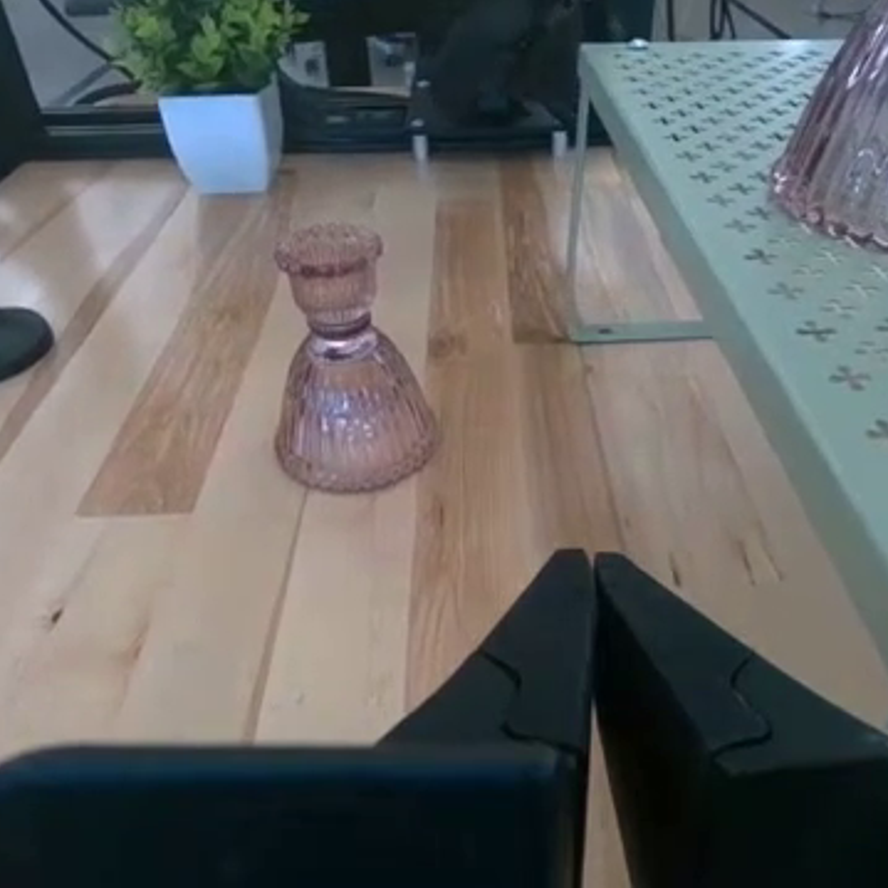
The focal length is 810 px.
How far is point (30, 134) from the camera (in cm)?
60.1
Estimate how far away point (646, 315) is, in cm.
42.6
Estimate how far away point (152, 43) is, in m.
0.486
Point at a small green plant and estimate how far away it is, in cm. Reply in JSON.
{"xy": [204, 45], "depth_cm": 48.5}
